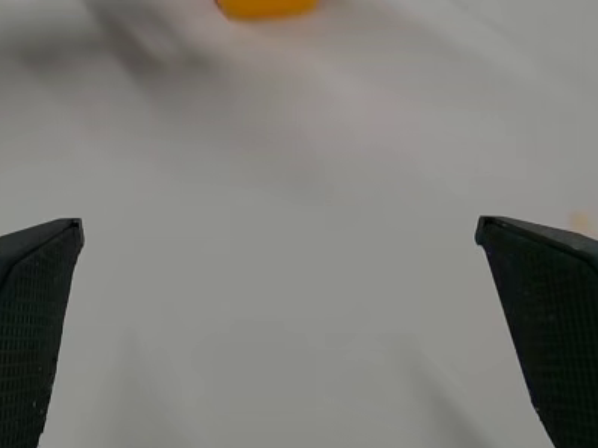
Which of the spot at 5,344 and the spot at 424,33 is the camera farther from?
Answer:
the spot at 424,33
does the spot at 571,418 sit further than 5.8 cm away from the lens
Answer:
yes
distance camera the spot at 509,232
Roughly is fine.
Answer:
10 cm
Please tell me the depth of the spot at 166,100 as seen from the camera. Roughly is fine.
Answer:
25 cm
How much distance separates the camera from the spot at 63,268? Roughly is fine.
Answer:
9 cm
